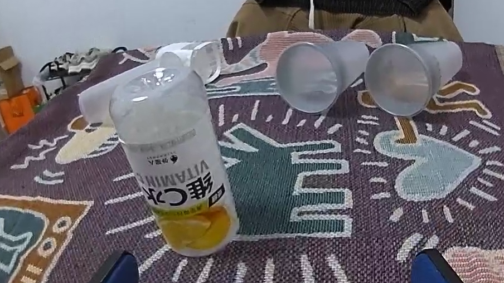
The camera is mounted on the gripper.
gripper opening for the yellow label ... 0.056 meters.
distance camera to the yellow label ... 0.198 meters.
